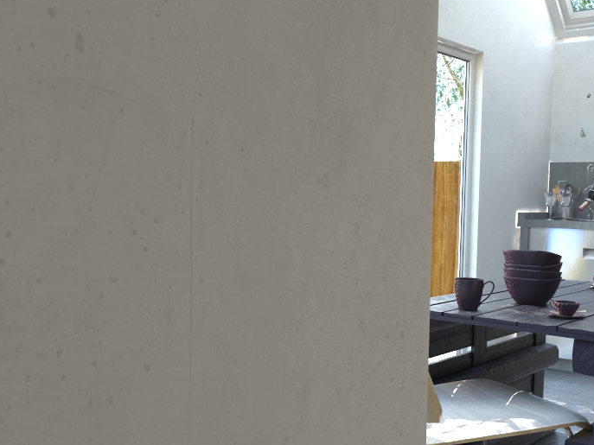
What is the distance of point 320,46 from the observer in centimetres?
72

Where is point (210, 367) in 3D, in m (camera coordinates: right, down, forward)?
(-0.07, 0.12, 0.62)

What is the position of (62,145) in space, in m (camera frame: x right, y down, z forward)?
(-0.16, -0.05, 0.50)

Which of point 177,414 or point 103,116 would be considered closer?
point 103,116

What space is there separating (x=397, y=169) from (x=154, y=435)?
0.41 m

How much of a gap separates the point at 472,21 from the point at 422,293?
427 centimetres

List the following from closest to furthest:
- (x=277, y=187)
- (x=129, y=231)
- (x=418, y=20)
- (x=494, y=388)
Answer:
(x=129, y=231) < (x=277, y=187) < (x=418, y=20) < (x=494, y=388)

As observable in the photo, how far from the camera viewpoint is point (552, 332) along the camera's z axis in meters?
2.41

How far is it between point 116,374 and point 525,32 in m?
5.39

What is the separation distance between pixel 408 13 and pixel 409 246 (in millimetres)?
254

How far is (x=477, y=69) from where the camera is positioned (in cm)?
499

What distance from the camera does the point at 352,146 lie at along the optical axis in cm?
77

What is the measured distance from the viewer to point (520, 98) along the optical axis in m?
5.44

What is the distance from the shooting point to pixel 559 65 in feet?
19.2

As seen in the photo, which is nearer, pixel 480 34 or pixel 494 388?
pixel 494 388

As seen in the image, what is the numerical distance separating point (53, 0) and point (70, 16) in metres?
0.02

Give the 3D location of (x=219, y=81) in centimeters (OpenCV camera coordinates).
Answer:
(-6, -11, 62)

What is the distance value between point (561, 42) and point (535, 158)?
921 millimetres

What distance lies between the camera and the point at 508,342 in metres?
3.63

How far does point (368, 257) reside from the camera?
0.80 m

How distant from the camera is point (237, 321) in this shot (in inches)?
25.3

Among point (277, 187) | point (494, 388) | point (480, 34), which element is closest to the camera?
point (277, 187)

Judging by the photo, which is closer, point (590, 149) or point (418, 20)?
point (418, 20)
